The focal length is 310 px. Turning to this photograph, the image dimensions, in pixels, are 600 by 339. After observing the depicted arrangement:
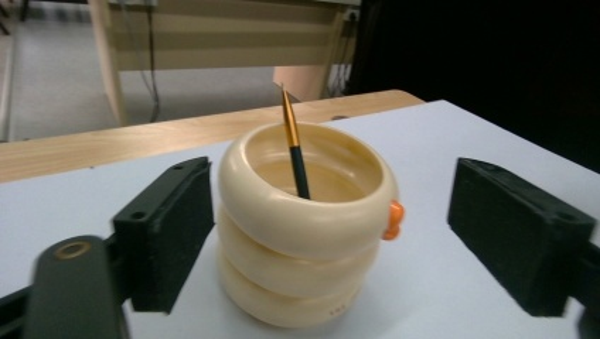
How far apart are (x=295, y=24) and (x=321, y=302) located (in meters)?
1.722

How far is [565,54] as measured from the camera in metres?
0.953

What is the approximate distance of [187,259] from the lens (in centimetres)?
8.4

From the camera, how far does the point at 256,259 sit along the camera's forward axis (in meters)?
0.160

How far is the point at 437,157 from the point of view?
41.2cm

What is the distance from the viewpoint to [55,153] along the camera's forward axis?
1.037ft

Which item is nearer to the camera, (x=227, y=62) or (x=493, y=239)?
(x=493, y=239)

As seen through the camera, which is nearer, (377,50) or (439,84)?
(439,84)

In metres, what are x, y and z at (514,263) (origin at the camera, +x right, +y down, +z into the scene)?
(0.051, 0.022, 0.073)

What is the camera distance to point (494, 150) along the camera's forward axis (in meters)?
0.460

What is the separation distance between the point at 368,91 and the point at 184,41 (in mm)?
908

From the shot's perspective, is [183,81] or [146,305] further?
[183,81]

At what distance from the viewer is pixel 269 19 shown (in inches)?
61.40

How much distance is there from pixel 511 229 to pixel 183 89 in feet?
7.194

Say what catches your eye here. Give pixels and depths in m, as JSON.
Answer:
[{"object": "brush", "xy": [295, 144], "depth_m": 0.193}, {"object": "pot", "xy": [304, 226], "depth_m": 0.139}, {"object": "orange knob", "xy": [392, 219], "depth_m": 0.155}]

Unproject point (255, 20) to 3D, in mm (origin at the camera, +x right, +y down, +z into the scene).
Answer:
(-222, -743, 1519)

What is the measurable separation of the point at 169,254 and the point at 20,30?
336.3 centimetres

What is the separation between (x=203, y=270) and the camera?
0.701ft
